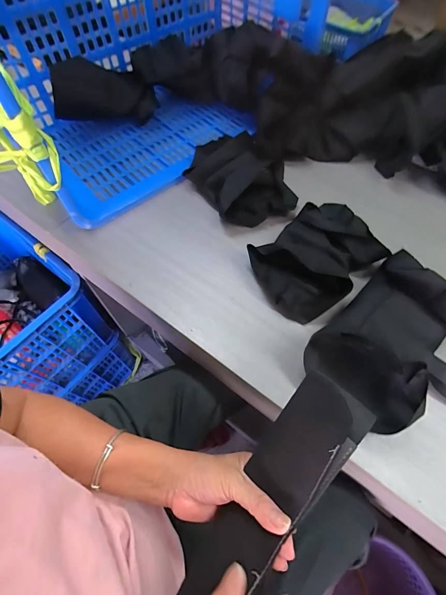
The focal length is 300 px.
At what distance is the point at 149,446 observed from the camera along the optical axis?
1.078 feet

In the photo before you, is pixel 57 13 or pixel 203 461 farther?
pixel 57 13

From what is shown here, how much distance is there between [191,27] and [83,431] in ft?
2.945

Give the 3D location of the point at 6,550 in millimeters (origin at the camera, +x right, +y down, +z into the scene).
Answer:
(-147, 172, 204)

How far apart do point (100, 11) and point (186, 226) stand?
465 mm

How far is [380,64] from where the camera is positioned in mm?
556

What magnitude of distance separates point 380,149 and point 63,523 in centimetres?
78.2

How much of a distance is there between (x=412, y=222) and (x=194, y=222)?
17.58 inches

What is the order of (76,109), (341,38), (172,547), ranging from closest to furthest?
(172,547), (76,109), (341,38)

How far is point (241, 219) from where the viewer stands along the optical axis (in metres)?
0.528

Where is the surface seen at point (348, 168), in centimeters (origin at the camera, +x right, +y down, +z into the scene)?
(26.9, -27.6, 64.1)

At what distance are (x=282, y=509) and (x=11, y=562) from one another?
0.211m

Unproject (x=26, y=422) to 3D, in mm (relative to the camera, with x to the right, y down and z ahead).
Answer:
(-214, 136, 325)

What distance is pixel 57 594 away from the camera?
21.9cm

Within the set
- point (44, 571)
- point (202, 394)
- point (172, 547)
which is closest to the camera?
point (44, 571)

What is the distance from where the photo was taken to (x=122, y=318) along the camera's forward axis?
86.9 centimetres

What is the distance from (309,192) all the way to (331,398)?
469 mm

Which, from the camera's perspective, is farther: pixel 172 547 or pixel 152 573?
pixel 172 547

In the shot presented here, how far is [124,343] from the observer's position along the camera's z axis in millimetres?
986

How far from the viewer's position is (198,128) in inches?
27.03

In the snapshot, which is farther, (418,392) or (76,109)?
(76,109)

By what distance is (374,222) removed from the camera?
2.096 feet

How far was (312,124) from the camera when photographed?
23.80 inches
